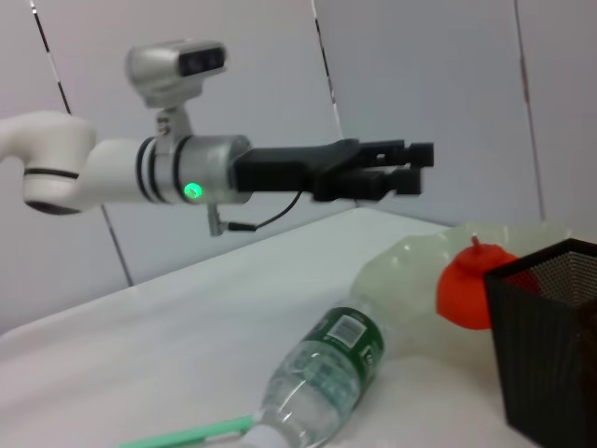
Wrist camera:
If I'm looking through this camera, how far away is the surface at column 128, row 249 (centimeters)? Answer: 86 centimeters from the camera.
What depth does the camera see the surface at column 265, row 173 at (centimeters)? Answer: Maybe 43 centimeters.
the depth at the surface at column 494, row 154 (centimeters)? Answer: It's roughly 66 centimeters from the lens.
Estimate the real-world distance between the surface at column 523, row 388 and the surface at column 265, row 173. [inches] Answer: It comes to 9 inches.
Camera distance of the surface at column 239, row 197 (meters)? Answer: Roughly 0.46 meters from the viewpoint.
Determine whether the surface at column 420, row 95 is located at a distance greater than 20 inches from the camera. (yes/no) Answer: Yes.
